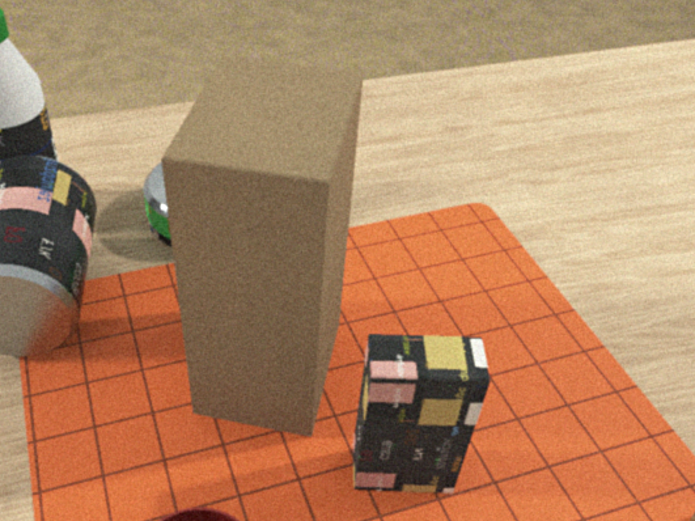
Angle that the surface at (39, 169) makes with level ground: 15 degrees
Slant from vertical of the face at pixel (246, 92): 90 degrees
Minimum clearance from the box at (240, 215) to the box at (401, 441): 2.3 cm
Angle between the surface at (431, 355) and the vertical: 90 degrees
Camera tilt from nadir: 48 degrees
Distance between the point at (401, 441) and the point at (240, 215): 13.5 cm
